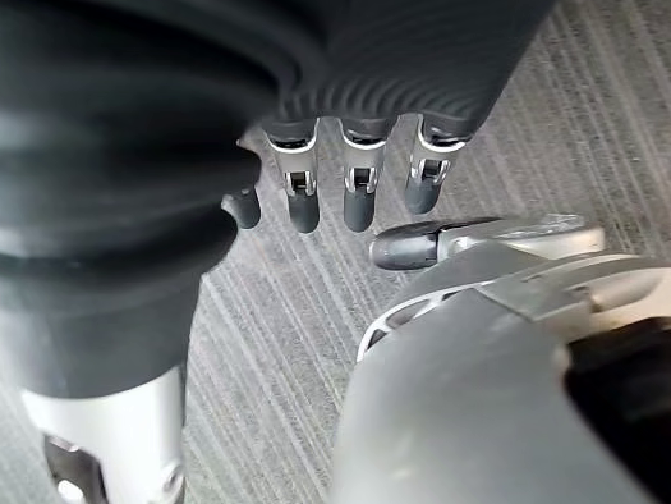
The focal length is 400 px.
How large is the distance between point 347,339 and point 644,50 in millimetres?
541

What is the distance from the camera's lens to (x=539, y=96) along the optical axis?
0.565m

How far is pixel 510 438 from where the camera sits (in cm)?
9.2

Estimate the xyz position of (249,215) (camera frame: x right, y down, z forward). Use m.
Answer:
(-0.051, -0.021, 0.242)

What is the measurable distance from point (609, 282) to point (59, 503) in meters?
0.945

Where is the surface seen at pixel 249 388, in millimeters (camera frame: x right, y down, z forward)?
(-138, 219, 629)

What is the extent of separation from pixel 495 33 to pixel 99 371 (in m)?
0.095

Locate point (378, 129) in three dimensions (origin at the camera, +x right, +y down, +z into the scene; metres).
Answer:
(0.016, -0.046, 0.157)

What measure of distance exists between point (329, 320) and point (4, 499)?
0.729 m

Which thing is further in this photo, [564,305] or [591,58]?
[591,58]

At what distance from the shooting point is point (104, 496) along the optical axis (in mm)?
75

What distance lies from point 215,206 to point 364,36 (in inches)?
1.51

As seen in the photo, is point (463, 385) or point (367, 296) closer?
point (463, 385)

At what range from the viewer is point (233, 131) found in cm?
6.8

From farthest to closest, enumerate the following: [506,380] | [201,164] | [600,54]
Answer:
1. [600,54]
2. [506,380]
3. [201,164]

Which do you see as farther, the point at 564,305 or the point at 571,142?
the point at 571,142

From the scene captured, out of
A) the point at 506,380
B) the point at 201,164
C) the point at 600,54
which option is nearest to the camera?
the point at 201,164

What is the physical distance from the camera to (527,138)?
578 millimetres

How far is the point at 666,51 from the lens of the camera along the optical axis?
534 millimetres

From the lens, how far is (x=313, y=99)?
0.089 m

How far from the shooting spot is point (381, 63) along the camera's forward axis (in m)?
0.082

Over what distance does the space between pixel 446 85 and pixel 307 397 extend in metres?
0.595

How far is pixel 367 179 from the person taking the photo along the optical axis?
7.76 inches
